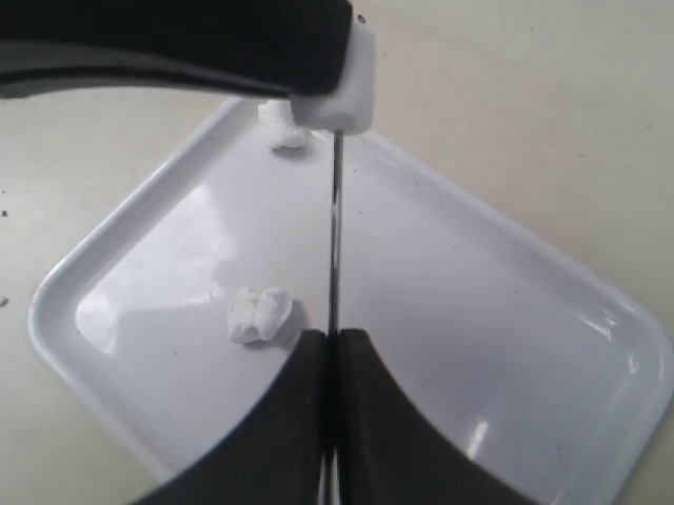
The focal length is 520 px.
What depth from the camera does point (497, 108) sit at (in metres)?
0.296

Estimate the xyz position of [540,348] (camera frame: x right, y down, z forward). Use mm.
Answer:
(95, 55, 243)

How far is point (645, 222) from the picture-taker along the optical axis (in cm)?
26.6

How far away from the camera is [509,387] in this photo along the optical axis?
237mm

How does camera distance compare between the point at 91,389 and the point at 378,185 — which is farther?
the point at 378,185

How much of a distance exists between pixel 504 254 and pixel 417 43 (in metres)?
0.142

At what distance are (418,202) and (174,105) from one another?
0.154 metres

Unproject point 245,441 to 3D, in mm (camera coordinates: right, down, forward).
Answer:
(-13, 30, 73)

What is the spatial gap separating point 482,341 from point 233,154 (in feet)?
0.538

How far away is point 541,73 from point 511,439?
202 millimetres

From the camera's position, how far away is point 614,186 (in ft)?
0.901

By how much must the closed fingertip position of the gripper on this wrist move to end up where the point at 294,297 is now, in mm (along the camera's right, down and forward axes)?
(-20, 1, 138)

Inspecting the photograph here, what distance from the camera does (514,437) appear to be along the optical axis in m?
0.230

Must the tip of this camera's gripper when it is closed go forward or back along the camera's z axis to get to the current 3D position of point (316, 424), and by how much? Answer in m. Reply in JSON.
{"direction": "back", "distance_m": 0.040}

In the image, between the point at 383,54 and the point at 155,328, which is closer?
the point at 155,328

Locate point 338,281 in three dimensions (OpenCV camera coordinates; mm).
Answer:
(1, 26, 258)

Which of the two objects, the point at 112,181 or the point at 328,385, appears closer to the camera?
the point at 328,385

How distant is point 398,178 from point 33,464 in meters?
0.221

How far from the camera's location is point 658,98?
0.963 feet

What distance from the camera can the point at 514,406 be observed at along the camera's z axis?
0.234 metres

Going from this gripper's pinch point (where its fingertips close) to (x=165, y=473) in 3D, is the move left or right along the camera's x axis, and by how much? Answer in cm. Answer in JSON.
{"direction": "left", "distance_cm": 7.3}

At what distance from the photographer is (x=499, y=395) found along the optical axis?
0.774 ft

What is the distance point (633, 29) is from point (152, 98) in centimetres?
28.9

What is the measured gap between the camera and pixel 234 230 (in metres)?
0.272

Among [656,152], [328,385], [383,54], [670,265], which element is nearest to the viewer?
[328,385]

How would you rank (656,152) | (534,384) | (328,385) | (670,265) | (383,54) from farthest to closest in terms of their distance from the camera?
(383,54), (656,152), (670,265), (534,384), (328,385)

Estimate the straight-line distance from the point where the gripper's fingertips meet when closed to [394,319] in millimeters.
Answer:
134
